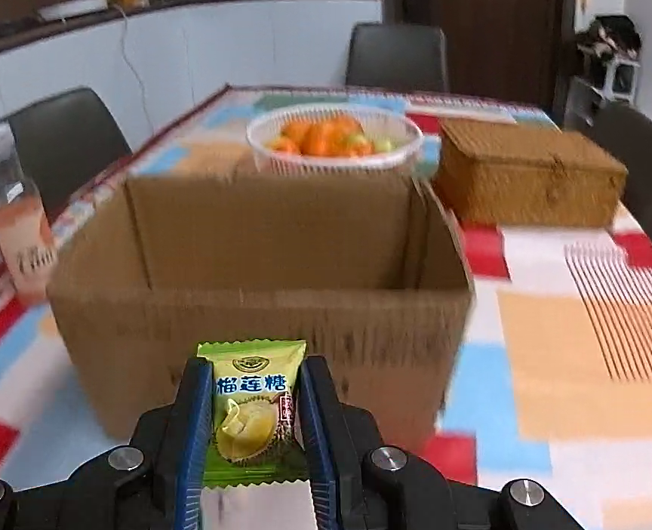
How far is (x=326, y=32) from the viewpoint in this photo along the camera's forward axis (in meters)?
1.839

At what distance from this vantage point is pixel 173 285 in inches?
15.55

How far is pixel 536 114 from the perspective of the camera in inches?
41.99

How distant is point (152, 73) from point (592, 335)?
1.796 m

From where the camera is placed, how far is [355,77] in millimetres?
1647

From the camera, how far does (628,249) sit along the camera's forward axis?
542mm

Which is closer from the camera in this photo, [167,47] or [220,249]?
[220,249]

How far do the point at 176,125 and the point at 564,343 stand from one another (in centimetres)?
85.2

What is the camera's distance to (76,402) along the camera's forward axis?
33.6cm

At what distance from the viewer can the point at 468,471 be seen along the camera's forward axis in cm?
30.3

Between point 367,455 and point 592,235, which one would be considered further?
point 592,235

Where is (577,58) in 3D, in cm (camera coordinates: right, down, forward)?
(131.9, -100.6, 194.8)

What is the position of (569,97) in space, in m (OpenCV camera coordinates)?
(1.284, -0.826, 2.055)

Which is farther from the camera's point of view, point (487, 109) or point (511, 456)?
point (487, 109)

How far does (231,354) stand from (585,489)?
31.0cm

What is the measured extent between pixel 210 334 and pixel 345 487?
0.573 ft

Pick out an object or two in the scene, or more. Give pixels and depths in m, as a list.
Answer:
- open cardboard box (272,322): 0.228 m
- small green durian candy (253,413): 0.106 m
- woven box (528,179): 0.547 m
- dining table (619,390): 0.354 m

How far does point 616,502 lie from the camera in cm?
26.6
